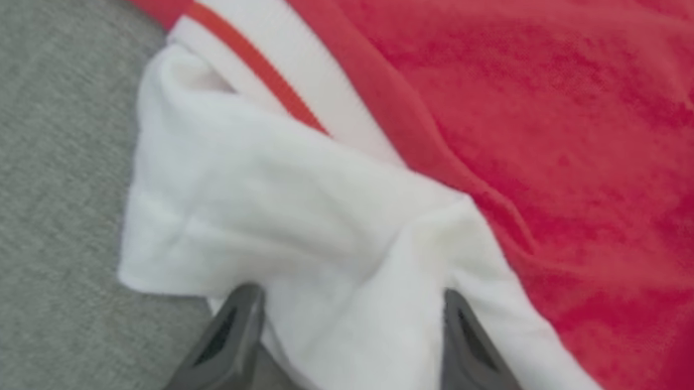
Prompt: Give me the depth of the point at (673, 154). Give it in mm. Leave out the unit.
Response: 117

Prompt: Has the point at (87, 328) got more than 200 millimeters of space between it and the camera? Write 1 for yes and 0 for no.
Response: 0

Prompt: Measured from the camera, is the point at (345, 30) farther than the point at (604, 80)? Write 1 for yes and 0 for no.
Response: 0

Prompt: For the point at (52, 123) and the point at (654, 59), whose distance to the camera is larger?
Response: point at (654, 59)

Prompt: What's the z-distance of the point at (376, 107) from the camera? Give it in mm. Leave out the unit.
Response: 102

